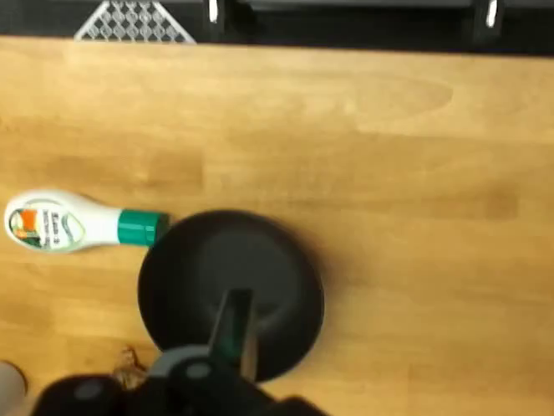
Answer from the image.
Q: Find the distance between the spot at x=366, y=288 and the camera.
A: 59 centimeters
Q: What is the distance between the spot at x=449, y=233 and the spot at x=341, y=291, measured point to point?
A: 12 centimeters
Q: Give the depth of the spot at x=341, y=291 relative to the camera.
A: 60 centimeters
